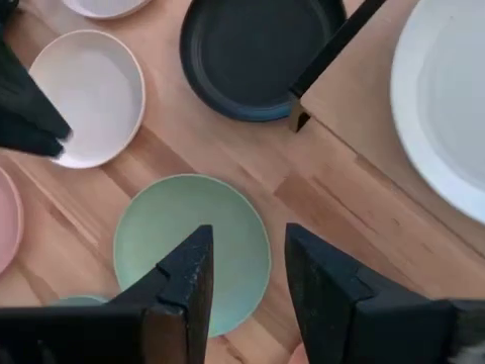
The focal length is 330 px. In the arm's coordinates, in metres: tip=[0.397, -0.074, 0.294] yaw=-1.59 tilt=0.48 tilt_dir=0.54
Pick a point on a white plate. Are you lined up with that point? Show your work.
White plate: pixel (475, 111)
Spot straight below the gripper: (293, 208)
Error right in the image ≈ 0.127 m
Error up in the image ≈ 0.071 m
Image right, in the arm's axes = (cos(yaw), sin(yaw)) = (cos(-1.59), sin(-1.59)) = (-0.019, -1.000)
Image up, in the arm's axes = (-sin(yaw), cos(yaw)) = (1.000, -0.019)
Move = error right * image right + error up * image up = 0.127 * (-0.019, -1.000) + 0.071 * (1.000, -0.019) = (0.069, -0.128) m
New position = tip + move = (0.397, -0.074) + (0.069, -0.128) = (0.466, -0.202) m
Distance to move = sqrt(0.069^2 + (-0.128)^2) = 0.145 m
Lined up (within 0.02 m)? 0.145 >= 0.02, so no
